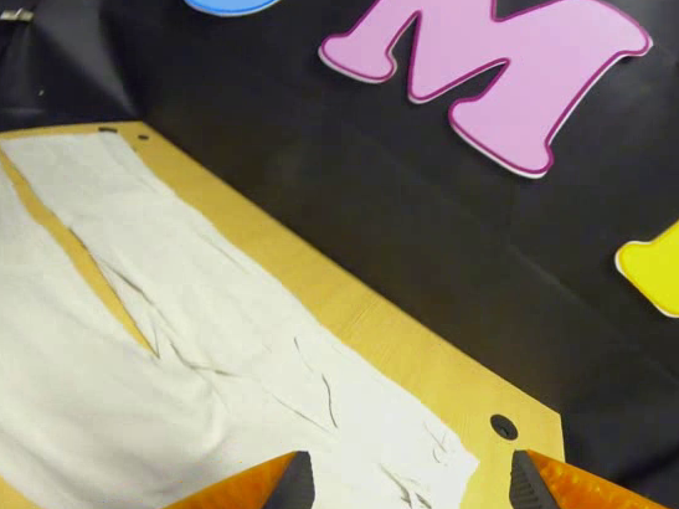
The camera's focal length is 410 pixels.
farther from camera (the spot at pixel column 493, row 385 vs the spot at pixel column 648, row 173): spot at pixel column 493, row 385
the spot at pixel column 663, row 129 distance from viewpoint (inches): 11
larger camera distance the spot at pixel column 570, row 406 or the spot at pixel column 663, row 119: spot at pixel column 570, row 406
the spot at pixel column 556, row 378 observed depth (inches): 18
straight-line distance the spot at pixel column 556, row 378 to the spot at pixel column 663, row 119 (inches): 16
